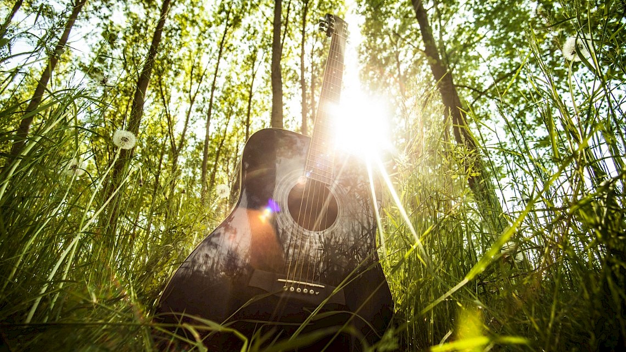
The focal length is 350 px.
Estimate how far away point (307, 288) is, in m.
0.58
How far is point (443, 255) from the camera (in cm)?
57.2
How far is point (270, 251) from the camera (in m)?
0.60
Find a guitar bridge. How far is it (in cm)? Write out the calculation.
Location: (295, 288)
Edges: (250, 277), (344, 299)
Size in the image = sqrt((344 - 250)**2 + (299 - 277)**2) = 97 px
Real size ~ 15.8 cm
Depth = focal length * real size / size in the image = 350 * 15.8 / 97 = 57.0 cm
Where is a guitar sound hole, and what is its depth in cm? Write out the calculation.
Location: (312, 205)
Edges: (295, 185), (330, 226)
Size in the image = sqrt((330 - 295)**2 + (226 - 185)**2) = 54 px
Real size ~ 10.5 cm
Depth = focal length * real size / size in the image = 350 * 10.5 / 54 = 68.1 cm
